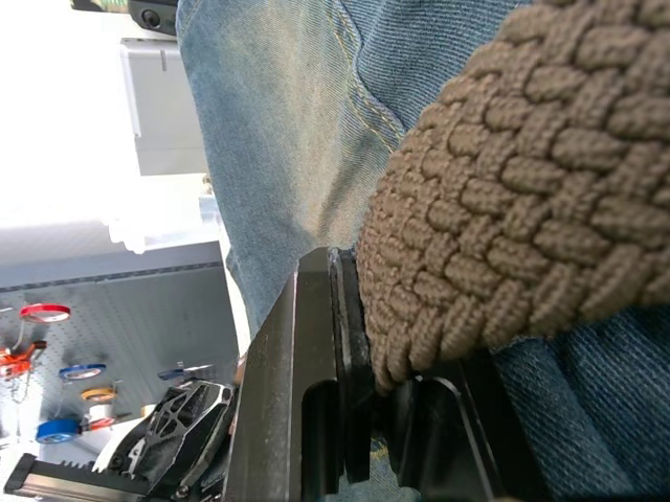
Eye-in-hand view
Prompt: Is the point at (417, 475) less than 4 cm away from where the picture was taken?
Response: no

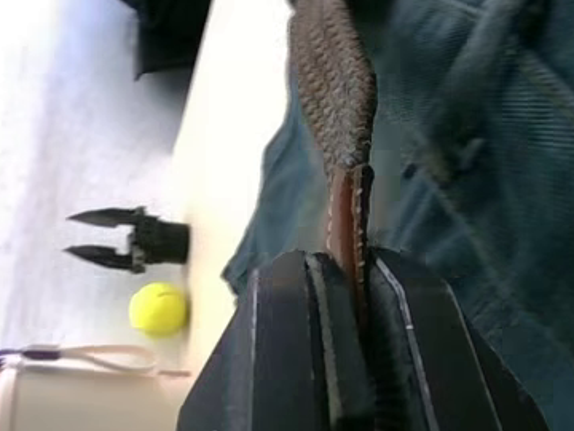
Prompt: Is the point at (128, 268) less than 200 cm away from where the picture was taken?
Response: yes

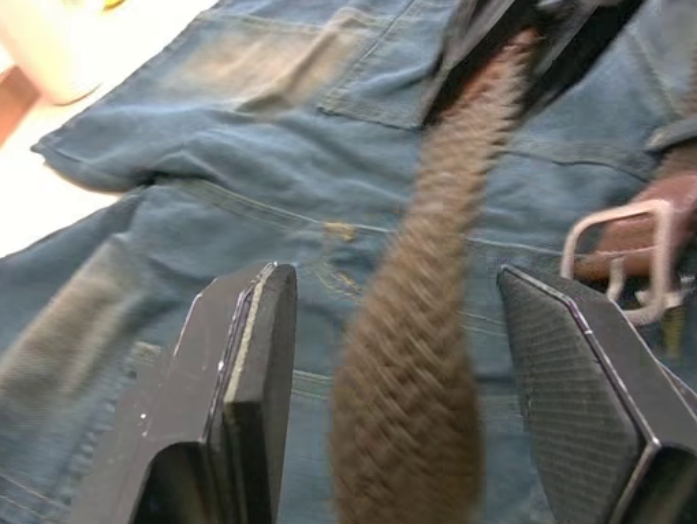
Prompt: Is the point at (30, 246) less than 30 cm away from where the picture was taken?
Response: no

